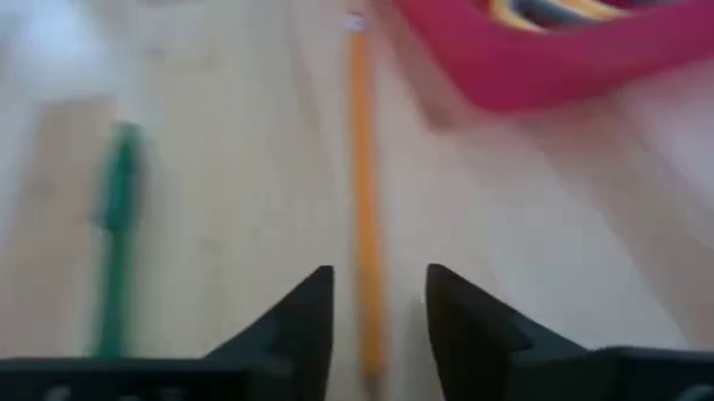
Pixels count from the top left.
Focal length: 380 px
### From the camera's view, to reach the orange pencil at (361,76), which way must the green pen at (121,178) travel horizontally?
right

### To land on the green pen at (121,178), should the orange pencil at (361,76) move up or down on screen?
down

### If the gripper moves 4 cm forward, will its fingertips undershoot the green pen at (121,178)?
yes

